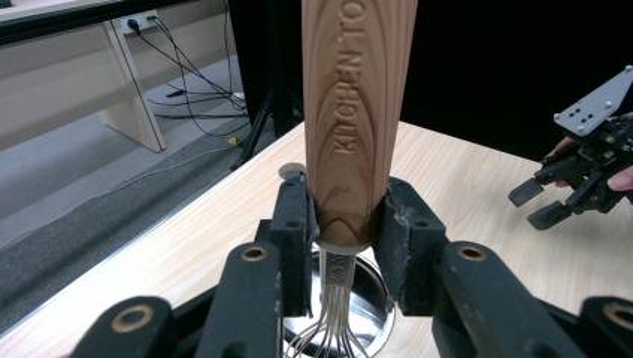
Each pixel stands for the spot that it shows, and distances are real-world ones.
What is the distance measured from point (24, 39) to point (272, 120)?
124.8cm

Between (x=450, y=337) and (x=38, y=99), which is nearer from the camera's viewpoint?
(x=450, y=337)

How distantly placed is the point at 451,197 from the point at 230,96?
1.936 m

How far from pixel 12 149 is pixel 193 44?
1168 mm

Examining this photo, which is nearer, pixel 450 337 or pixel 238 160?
pixel 450 337

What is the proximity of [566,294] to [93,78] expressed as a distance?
167.1cm

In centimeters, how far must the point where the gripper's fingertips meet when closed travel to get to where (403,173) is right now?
45.0

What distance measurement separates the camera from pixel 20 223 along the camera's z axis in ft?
4.438

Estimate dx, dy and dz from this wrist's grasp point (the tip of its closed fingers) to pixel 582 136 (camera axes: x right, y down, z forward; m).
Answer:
(0.275, -0.053, 0.230)

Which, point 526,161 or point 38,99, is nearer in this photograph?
point 526,161

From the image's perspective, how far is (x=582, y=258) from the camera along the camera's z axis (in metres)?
0.410

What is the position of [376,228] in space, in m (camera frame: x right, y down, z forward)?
(0.019, 0.015, 0.101)

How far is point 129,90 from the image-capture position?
58.86 inches

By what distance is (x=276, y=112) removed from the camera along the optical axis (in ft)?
5.610

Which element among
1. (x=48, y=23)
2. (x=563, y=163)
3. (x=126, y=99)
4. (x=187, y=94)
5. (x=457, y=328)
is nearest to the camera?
(x=457, y=328)

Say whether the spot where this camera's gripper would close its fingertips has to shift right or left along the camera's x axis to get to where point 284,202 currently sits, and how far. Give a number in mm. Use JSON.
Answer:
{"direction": "left", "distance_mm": 19}

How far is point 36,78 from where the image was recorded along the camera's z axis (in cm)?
119.9

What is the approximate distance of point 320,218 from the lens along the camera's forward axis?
9.6 centimetres

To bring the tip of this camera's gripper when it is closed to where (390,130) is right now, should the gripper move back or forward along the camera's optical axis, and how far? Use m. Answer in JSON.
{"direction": "back", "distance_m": 0.029}

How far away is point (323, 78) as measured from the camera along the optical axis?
0.078 metres

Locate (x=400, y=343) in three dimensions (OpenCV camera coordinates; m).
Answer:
(0.087, 0.171, 0.334)

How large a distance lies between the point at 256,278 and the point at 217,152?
5.726ft

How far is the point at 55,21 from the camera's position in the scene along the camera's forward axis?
79.4cm

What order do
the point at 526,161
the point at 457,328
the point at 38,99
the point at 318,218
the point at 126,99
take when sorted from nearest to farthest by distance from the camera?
the point at 457,328
the point at 318,218
the point at 526,161
the point at 38,99
the point at 126,99

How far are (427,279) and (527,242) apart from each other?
44.0 cm

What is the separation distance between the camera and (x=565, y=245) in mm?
427

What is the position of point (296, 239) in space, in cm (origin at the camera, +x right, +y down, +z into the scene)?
(-0.5, 1.4, 7.6)
